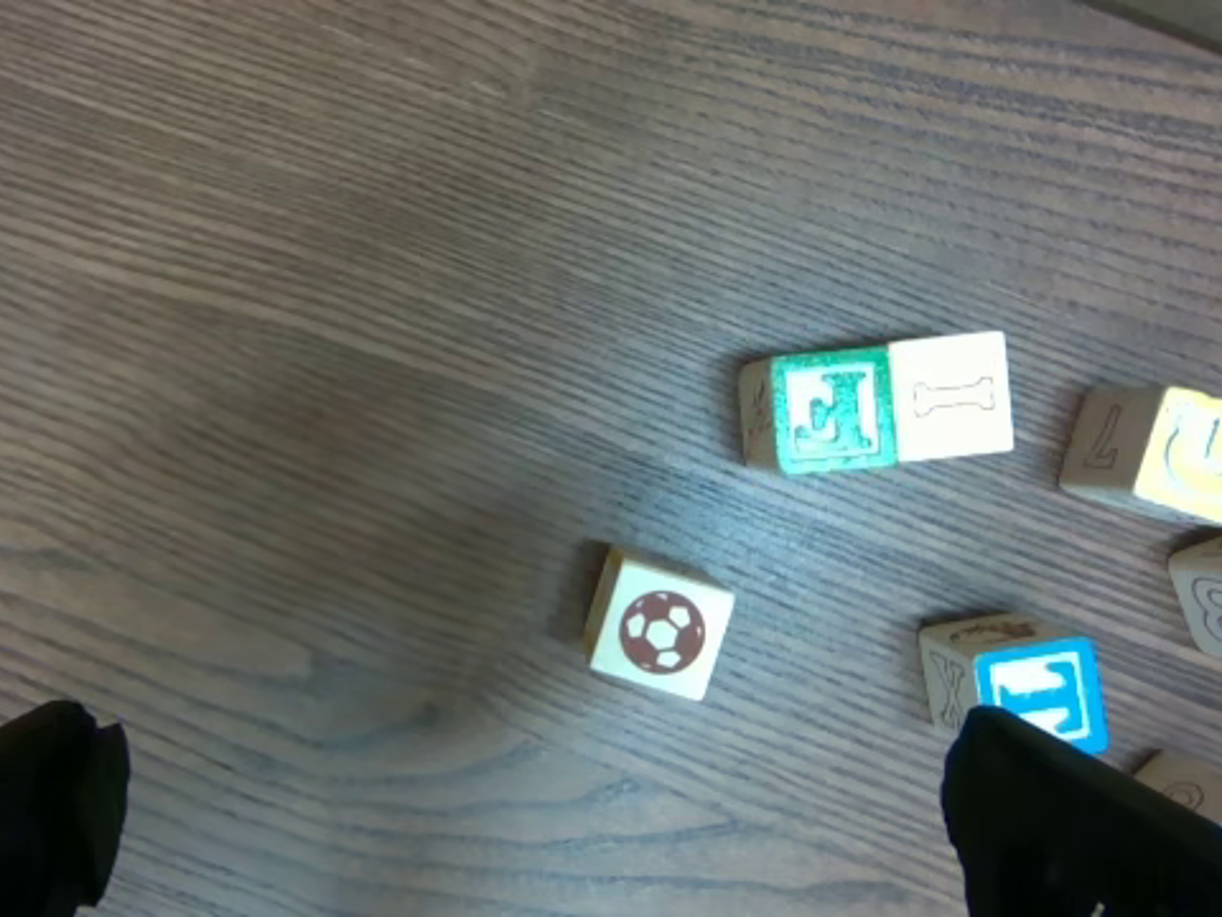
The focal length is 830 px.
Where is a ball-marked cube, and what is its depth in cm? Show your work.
Location: (658, 622)
Edges: (594, 605), (721, 643)
Size in the image = sqrt((721 - 594)^2 + (643 - 605)^2) = 133 px
True size ≈ 3.3 cm
Distance from the camera = focal length * true size / size in the image = 830 * 3.3 / 133 = 20.6 cm
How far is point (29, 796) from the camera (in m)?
0.085
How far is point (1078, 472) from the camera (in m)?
0.230
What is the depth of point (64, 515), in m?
0.243
